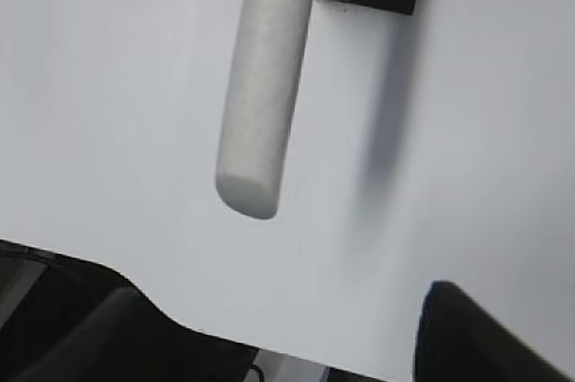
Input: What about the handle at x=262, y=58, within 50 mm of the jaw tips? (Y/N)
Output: N
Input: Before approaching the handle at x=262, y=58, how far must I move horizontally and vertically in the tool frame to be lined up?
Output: 4 mm to the left and 37 mm up
